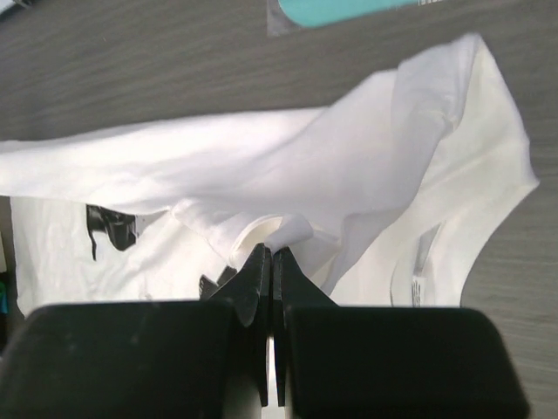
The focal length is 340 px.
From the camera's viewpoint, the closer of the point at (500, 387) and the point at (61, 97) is the point at (500, 387).
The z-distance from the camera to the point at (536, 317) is 211 mm.
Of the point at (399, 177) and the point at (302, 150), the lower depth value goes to the point at (399, 177).
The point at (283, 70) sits 272 mm from the camera.
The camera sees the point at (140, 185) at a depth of 345 mm.
